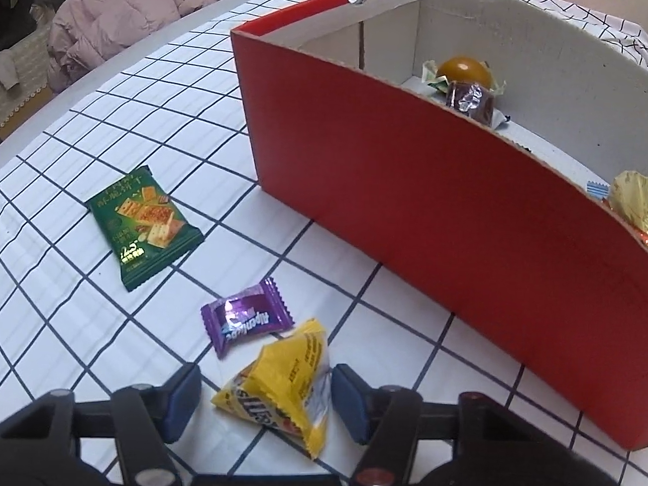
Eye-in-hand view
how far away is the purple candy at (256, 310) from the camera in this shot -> I'd say 18.1 cm.
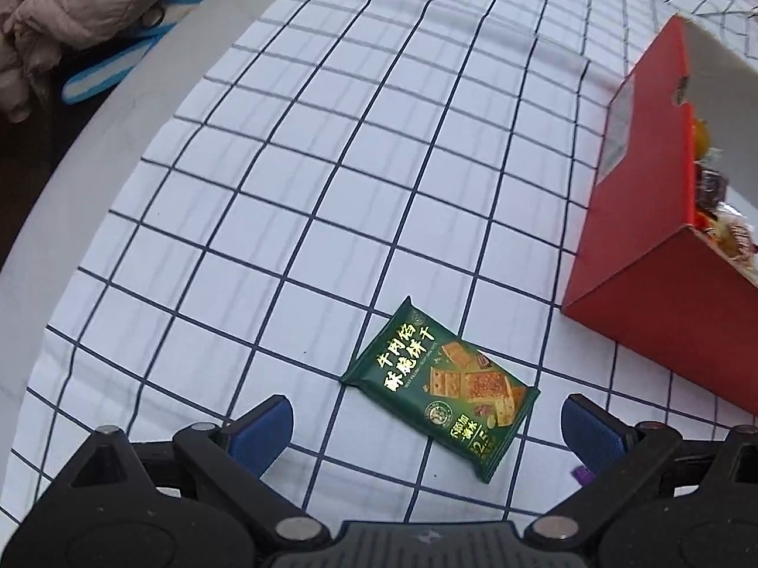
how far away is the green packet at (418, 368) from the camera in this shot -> I'd say 20.1 cm.
